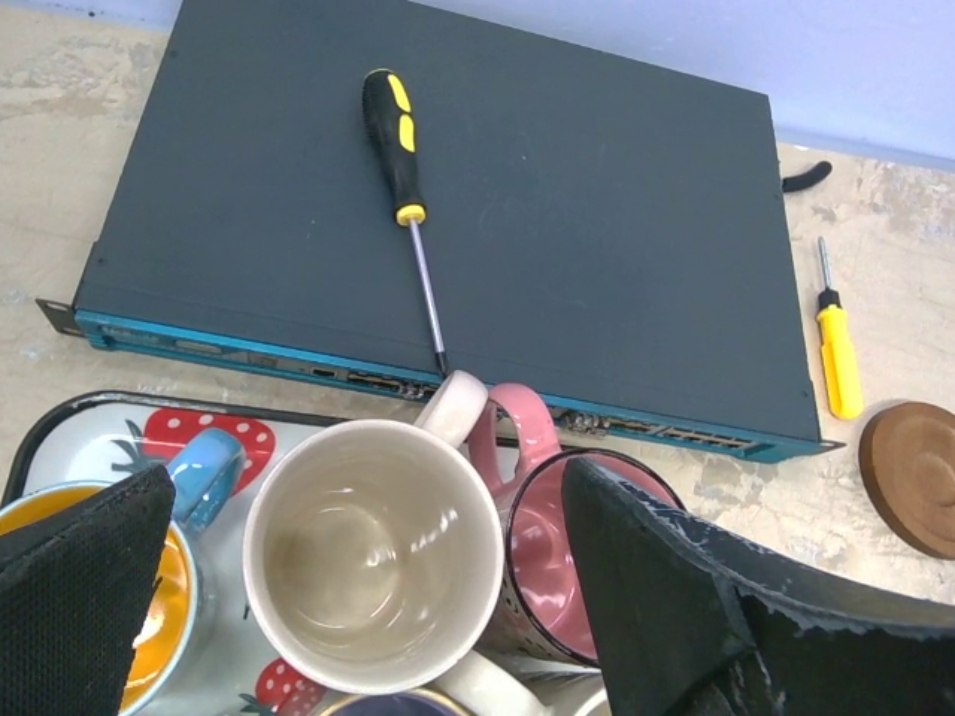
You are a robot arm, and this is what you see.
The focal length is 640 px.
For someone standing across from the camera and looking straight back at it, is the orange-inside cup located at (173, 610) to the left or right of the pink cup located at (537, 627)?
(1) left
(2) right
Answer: 2
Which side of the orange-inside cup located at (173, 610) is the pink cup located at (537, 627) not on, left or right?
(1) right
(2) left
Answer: 2
